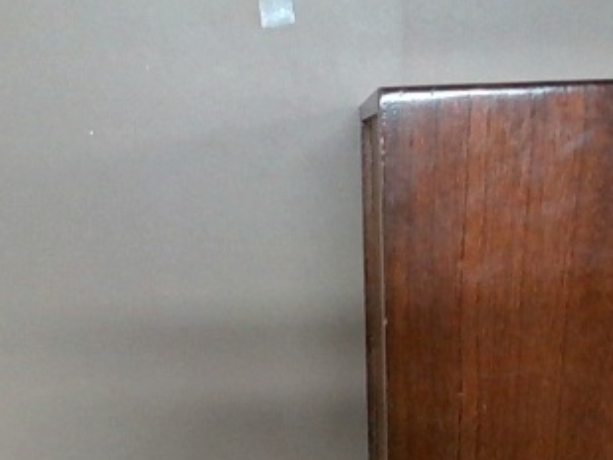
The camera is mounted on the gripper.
[request] Guess how far the spot at (586, 362) is from the lens.
[reply] About 377 millimetres.
[request] Okay, the spot at (390, 372) versus the spot at (437, 72): which one's closer to the camera?
[reply] Pretty sure it's the spot at (390, 372).
[request] What is the depth value of the spot at (279, 399)?
[reply] 594 millimetres from the camera.
